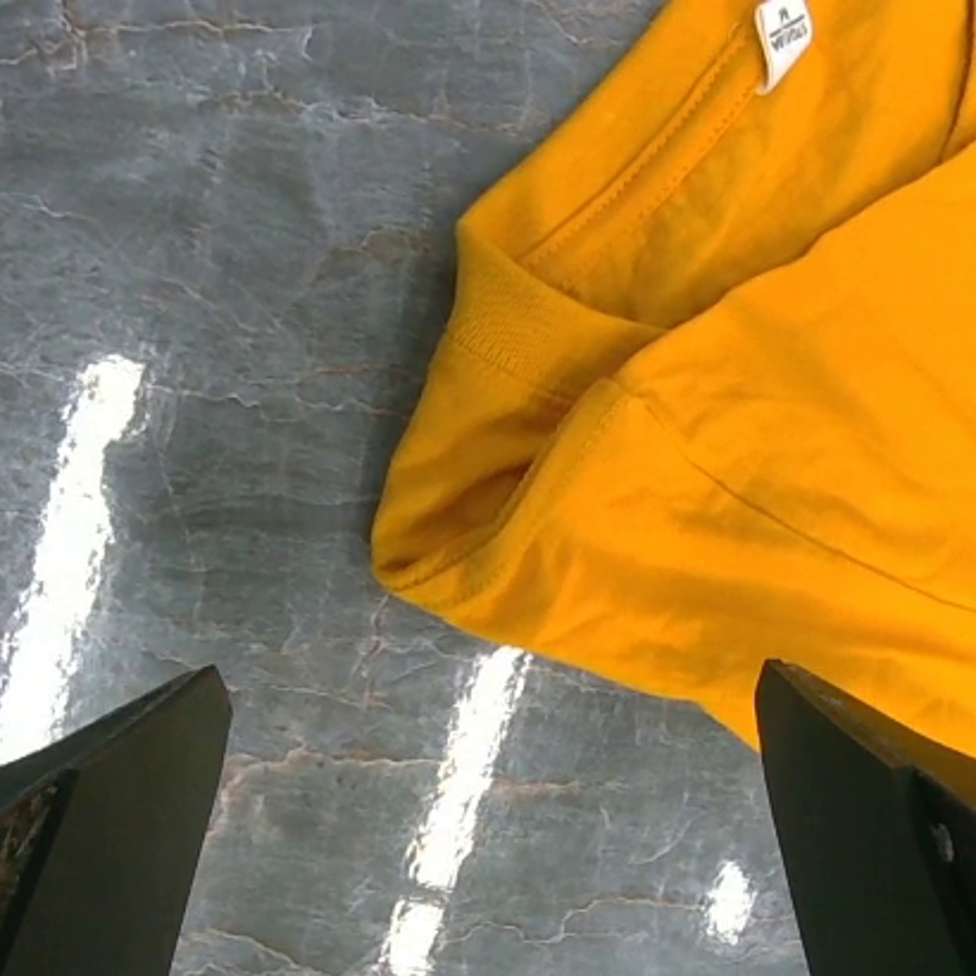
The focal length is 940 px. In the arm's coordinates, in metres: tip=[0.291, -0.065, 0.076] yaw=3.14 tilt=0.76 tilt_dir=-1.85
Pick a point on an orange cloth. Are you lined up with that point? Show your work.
Orange cloth: at (843, 374)
Spot straight below the gripper: (420, 615)
Gap right in the picture ≈ 0.099 m
Gap up in the picture ≈ 0.053 m
Picture right, in the arm's axes = (cos(yaw), sin(yaw)) = (cos(3.14), sin(3.14)) = (-1.000, 0.002)
Picture up, in the arm's axes = (-sin(yaw), cos(yaw)) = (-0.002, -1.000)
Move = gap right × picture right + gap up × picture up = 0.099 × (-1.000, 0.002) + 0.053 × (-0.002, -1.000) = (-0.099, -0.053) m
New position = tip + move = (0.291, -0.065) + (-0.099, -0.053) = (0.192, -0.118) m
Length of the move = √((-0.099)² + (-0.053)²) = 0.112 m
Lined up (within 0.02 m)? 0.112 ≥ 0.02, so no
